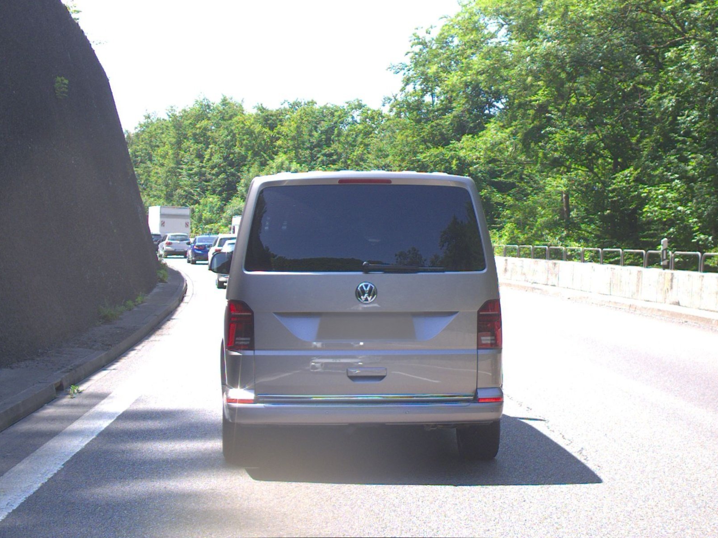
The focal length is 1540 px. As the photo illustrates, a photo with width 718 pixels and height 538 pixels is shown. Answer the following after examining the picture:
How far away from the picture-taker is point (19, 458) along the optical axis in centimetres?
1070

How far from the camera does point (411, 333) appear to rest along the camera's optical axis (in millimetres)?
9377

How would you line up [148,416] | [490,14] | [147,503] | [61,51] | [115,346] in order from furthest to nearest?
[490,14] > [61,51] > [115,346] > [148,416] > [147,503]

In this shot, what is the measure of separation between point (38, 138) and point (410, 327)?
13600 millimetres

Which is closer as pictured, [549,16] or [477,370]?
[477,370]

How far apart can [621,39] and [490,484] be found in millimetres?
44031

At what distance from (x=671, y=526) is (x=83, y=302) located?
47.2 ft

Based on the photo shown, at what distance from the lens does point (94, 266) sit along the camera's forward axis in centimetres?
2385

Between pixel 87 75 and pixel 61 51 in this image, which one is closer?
pixel 61 51

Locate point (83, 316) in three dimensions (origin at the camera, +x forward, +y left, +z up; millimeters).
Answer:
(21245, 3811, -653)

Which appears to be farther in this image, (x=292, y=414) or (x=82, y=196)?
(x=82, y=196)

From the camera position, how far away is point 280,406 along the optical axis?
369 inches

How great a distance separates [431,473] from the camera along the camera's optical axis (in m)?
10.1

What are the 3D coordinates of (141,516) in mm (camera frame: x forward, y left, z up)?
(8571, 1214, -1373)

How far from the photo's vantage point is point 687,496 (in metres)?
9.37

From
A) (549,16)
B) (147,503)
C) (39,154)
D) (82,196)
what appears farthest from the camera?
(549,16)

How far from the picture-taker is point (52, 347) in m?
18.4

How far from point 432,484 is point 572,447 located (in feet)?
6.52

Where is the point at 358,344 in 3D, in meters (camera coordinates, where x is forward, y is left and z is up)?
(9.27, 0.00, -0.45)

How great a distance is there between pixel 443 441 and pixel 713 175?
1533 inches

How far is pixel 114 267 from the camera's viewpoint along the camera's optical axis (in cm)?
2629

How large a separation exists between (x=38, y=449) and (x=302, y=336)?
284 centimetres

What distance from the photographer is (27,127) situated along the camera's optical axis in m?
21.2
